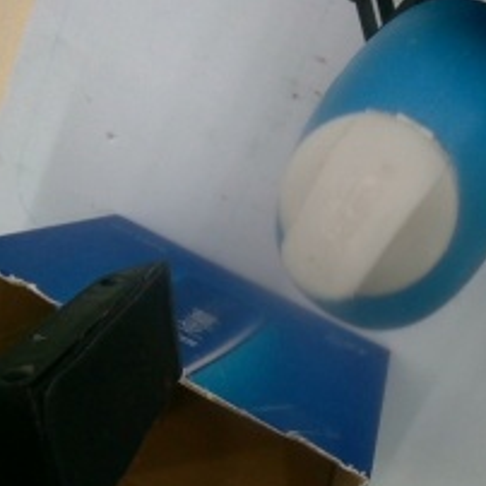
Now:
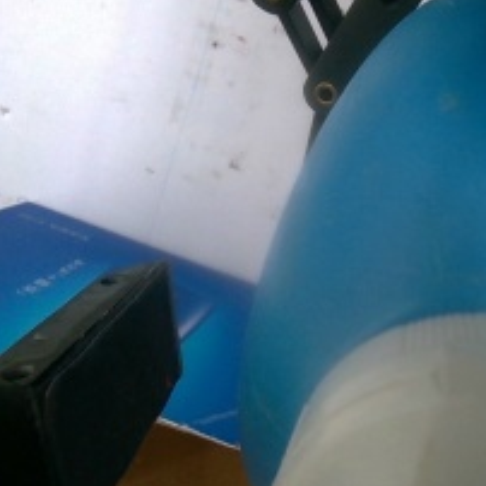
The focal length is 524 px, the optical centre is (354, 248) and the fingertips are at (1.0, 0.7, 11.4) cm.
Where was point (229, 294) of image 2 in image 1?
[280, 312]
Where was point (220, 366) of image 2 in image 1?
[271, 370]
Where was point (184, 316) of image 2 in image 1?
[242, 325]
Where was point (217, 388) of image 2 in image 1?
[267, 386]
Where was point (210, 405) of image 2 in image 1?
[264, 399]
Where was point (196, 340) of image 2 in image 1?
[249, 348]
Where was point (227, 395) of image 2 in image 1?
[277, 394]
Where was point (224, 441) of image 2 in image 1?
[278, 429]
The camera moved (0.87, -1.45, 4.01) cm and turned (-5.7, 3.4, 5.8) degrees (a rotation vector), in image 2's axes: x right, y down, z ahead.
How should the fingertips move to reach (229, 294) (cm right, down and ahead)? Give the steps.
In image 1: (280, 312)
Lens distortion: small
Without the rotation = (280, 312) rotated by (5.7, -3.4, -5.8) degrees = (253, 269)
Shift in y = 269 − 294 = -25 px
Pixels from centre = 269 − 248 = 21 px
Depth = (focal length × move down − pixels from centre × move ahead) ÷ shift = (524 × (-1.45) − 21 × 4.01) ÷ (-25) = (-759.8 − 84.21) ÷ (-25) = -844.01 ÷ (-25) = 33.8 cm
Right of the camera = (x − centre x) × depth ÷ focal length = (229 − 354) × 33.8 ÷ 524 = -8.1 cm
Down from the camera = (y − centre y) × depth ÷ focal length = (294 − 248) × 33.8 ÷ 524 = 3.0 cm
Offset = (right, down, depth) − fingertips = (-8.1, 3.0, 33.8) − (1.0, 0.7, 11.4) = (-9.1, 2.3, 22.4) cm
If I closed now, would that point be between the fingertips? no
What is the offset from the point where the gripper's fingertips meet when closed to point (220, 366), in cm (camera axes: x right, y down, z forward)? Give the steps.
In image 1: (271, 370)
Lens distortion: small
Without the rotation = (271, 370) rotated by (5.7, -3.4, -5.8) degrees = (251, 326)
Shift in y = 326 − 366 = -40 px
Pixels from centre = 326 − 248 = 78 px
Depth = (focal length × move down − pixels from centre × move ahead) ÷ shift = (524 × (-1.45) − 78 × 4.01) ÷ (-40) = (-759.8 − 312.78) ÷ (-40) = -1072.58 ÷ (-40) = 26.8 cm
Right of the camera = (x − centre x) × depth ÷ focal length = (220 − 354) × 26.8 ÷ 524 = -6.9 cm
Down from the camera = (y − centre y) × depth ÷ focal length = (366 − 248) × 26.8 ÷ 524 = 6.0 cm
Offset = (right, down, depth) − fingertips = (-6.9, 6.0, 26.8) − (1.0, 0.7, 11.4) = (-7.9, 5.3, 15.4) cm
If I closed now, would that point be between the fingertips? no
